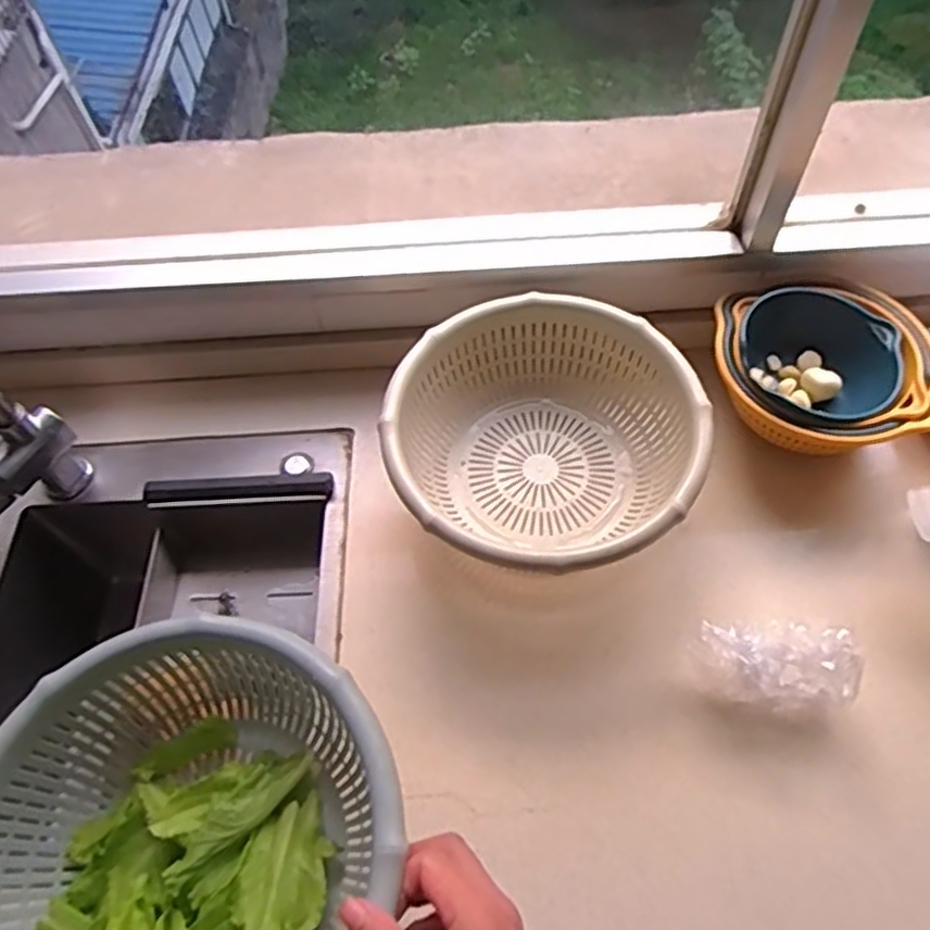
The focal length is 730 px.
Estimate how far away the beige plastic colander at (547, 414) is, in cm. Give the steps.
Endpoints: (379, 431), (713, 431)
Real span ≈ 30.9 cm
Apparent span = 713 - 379 = 334 px
Distance from the camera = focal length * real span / apparent span = 730 * 30.9 / 334 = 67.5 cm
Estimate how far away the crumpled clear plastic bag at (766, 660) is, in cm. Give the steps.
Endpoints: (693, 665), (863, 667)
Real span ≈ 13.7 cm
Apparent span = sqrt((863 - 693)^2 + (667 - 665)^2) = 170 px
Distance from the camera = focal length * real span / apparent span = 730 * 13.7 / 170 = 58.8 cm
